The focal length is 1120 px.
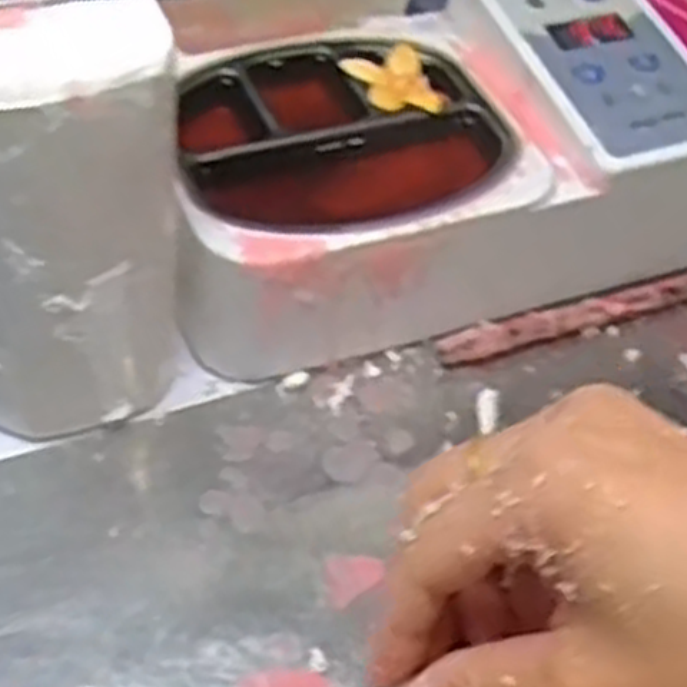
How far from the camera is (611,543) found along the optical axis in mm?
229

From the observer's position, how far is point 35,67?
0.816 feet

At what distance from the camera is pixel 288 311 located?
0.335 m

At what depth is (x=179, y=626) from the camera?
29.4 cm

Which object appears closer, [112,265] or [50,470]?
[112,265]

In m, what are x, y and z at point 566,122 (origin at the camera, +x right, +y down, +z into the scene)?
(0.071, -0.071, 0.369)

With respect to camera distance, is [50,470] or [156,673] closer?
[156,673]

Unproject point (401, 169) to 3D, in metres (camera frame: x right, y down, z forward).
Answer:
(0.019, -0.057, 0.374)

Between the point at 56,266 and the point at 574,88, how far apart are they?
18.7 cm

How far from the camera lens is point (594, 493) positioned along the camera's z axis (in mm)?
231

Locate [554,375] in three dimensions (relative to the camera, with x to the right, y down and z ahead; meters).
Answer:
(0.069, 0.011, 0.373)

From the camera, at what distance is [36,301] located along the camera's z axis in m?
0.288

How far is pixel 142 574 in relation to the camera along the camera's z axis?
0.996 feet

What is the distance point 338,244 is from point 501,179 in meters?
0.062

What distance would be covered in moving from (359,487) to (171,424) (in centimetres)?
6.2

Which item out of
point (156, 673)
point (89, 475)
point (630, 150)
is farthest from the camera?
point (630, 150)

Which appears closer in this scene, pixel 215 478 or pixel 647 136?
pixel 215 478

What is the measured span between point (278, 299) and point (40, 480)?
8.7 centimetres

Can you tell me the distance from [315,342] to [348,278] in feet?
0.089

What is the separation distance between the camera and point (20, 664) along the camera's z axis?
28.0 centimetres

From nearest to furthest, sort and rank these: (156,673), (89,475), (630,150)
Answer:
(156,673) → (89,475) → (630,150)

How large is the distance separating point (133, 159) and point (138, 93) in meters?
0.019

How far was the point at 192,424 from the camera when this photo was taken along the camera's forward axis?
1.126 ft
